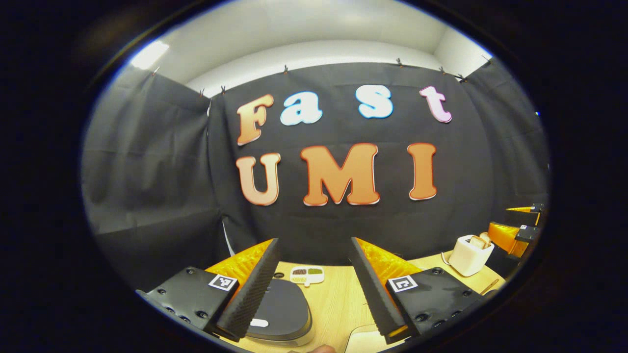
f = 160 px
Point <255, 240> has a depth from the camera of 41 inches.
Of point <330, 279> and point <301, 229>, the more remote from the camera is point <301, 229>.
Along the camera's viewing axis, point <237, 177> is 41 inches out.
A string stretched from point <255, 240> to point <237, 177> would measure 21 inches.
